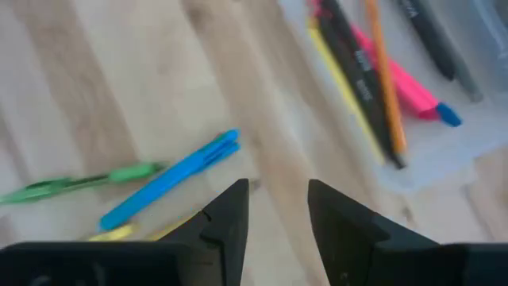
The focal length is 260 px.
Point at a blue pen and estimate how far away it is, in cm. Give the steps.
Position in the image: (171, 179)
Edge pixels: (99, 225), (238, 137)
Apparent size = √((238 − 99)² + (225 − 137)²) = 165 px
True size ≈ 13.3 cm
Depth = focal length × true size ÷ apparent size = 260 × 13.3 ÷ 165 = 21.0 cm
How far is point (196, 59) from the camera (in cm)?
22.7
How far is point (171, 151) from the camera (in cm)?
22.2
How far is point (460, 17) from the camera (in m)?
0.210
